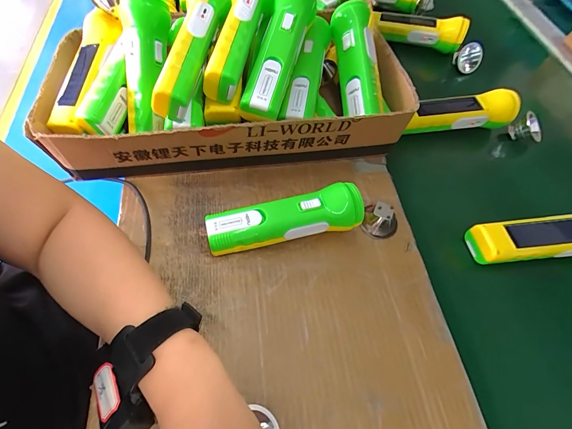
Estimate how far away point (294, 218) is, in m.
0.298
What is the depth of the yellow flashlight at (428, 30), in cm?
53.6
